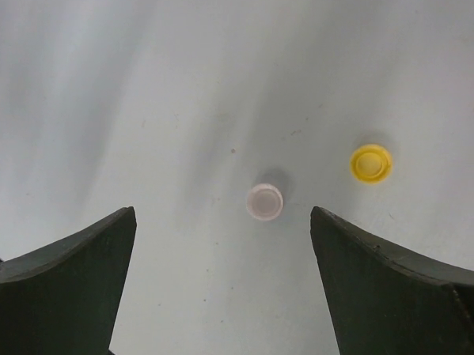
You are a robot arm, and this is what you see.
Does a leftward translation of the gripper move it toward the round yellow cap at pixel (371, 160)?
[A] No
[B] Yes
[A]
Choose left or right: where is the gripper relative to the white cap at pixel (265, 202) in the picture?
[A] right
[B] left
[B]
